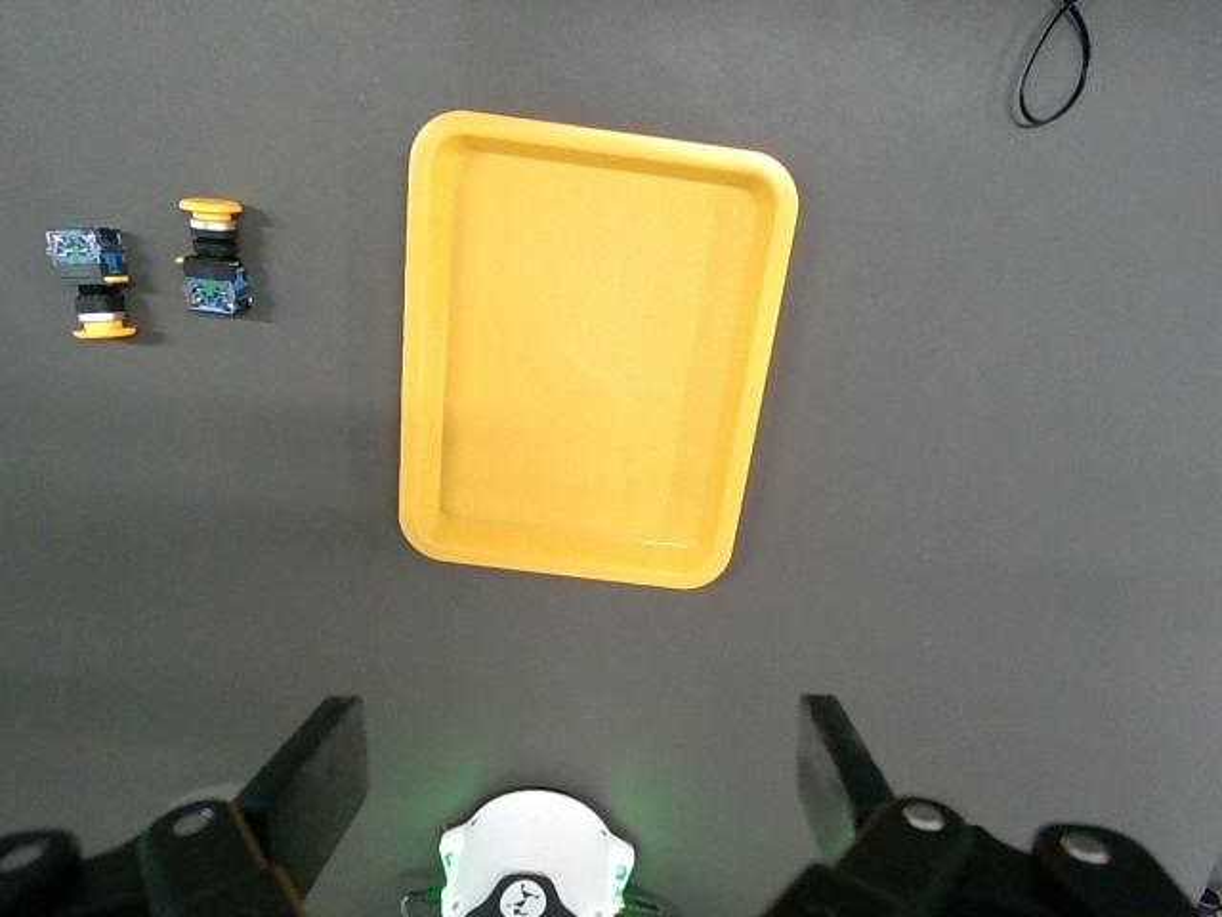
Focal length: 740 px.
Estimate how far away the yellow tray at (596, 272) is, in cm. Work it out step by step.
True size ≈ 33.3 cm
Edge pixels: (551, 572), (610, 133)
Apparent size = √((610 - 551)² + (572 - 133)²) = 443 px
Distance = focal length · true size / apparent size = 740 · 33.3 / 443 = 55.6 cm
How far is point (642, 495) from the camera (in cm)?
60.3
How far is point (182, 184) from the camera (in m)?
0.530
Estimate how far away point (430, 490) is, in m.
0.592
